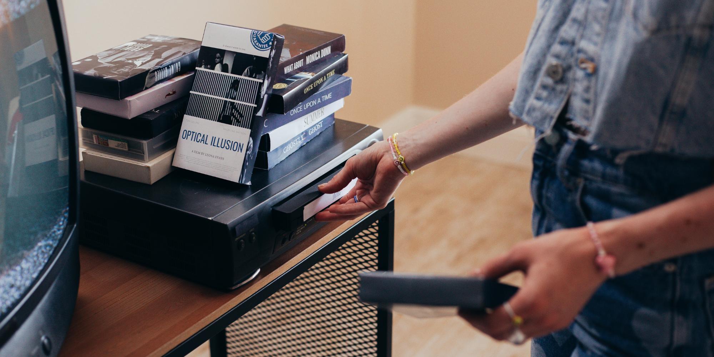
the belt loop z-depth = 1022 millimetres
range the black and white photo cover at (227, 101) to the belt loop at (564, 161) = 437 millimetres
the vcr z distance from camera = 1170 millimetres
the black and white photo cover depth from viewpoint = 1238 millimetres
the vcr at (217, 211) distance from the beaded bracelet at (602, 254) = 460 millimetres
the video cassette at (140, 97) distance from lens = 1222 millimetres
